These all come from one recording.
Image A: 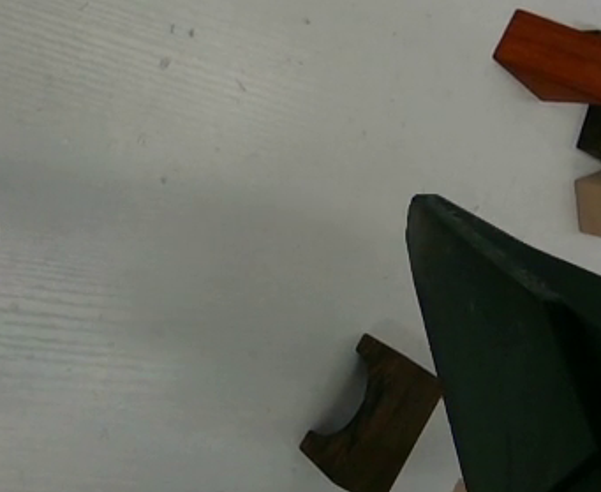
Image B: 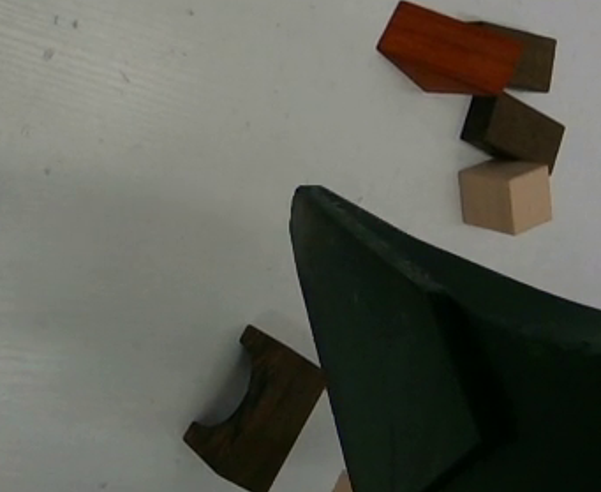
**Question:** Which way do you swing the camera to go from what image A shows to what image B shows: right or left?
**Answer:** right

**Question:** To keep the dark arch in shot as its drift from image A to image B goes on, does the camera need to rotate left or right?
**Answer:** left

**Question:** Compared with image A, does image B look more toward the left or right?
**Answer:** right

